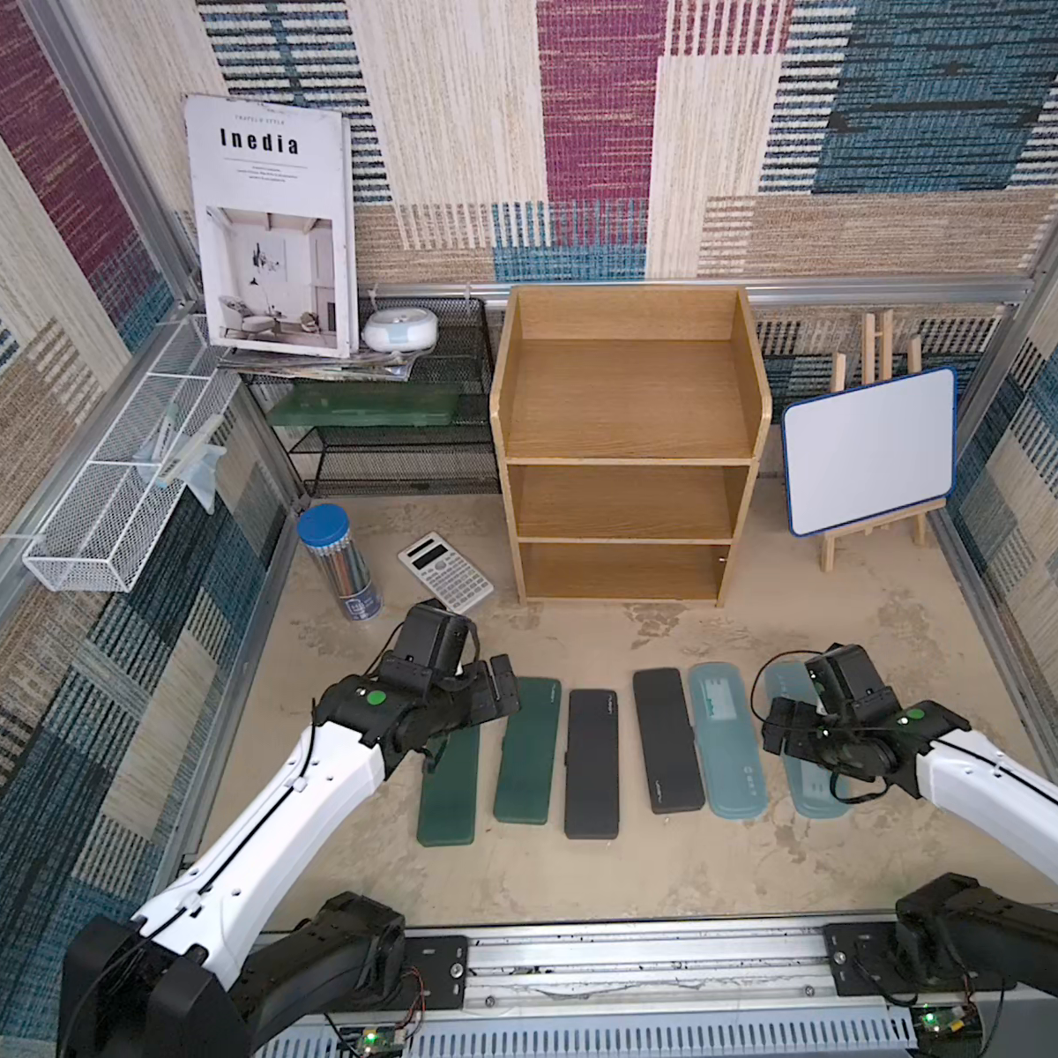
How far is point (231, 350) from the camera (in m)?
0.868
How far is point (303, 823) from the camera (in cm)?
47.3
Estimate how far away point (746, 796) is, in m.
0.867
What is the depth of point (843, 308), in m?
1.013
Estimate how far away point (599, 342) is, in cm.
95.3
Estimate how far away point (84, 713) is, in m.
0.753
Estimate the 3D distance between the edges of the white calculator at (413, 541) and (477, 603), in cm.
17.0
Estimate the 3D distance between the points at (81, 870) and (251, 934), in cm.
47.8
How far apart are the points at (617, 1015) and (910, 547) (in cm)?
83.2
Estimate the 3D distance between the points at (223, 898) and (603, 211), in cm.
84.8
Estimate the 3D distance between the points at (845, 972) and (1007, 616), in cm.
62.9
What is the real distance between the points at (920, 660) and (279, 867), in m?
0.896
